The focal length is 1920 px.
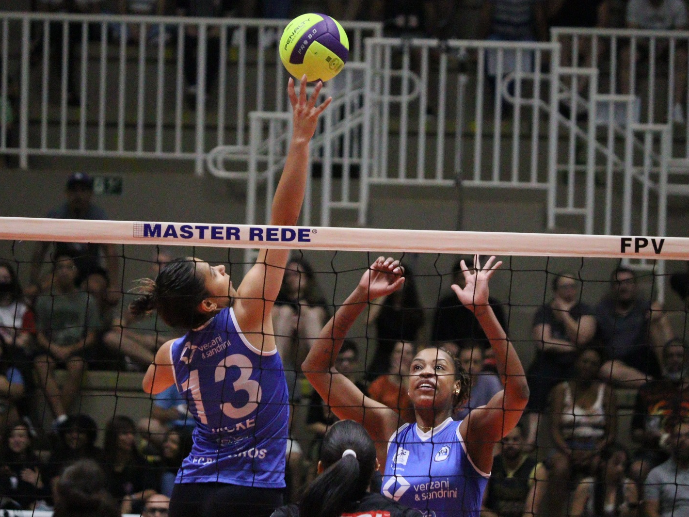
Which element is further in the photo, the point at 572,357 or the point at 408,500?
the point at 572,357

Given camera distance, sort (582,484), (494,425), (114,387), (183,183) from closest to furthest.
1. (494,425)
2. (582,484)
3. (114,387)
4. (183,183)

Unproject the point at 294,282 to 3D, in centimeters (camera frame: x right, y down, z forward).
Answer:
(-35, 17, 1352)

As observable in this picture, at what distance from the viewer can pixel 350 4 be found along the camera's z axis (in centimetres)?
1830

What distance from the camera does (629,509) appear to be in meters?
11.5

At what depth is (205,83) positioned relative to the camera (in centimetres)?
1756

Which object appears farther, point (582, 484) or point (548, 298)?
point (548, 298)

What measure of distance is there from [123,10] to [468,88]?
11.1ft

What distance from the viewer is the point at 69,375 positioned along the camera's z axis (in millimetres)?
13570

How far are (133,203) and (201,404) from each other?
9.97 metres

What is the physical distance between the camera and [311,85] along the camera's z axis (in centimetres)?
1521

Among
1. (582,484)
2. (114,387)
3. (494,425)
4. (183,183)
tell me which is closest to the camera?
(494,425)

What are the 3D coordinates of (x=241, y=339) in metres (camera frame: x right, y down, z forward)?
(-0.37, 0.29, 6.82)

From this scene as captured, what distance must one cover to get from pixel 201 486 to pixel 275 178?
9.64 meters

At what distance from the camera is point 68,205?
15.5 metres

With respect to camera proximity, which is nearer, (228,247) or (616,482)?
(228,247)

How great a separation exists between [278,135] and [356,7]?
2161mm

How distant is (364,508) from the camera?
584 centimetres

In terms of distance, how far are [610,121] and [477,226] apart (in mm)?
1357

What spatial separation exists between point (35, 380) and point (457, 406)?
5835 millimetres

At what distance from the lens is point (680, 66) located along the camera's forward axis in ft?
56.0

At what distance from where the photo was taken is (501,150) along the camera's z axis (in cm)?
1697

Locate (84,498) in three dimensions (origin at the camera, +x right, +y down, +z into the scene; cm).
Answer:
(-82, 76, 604)
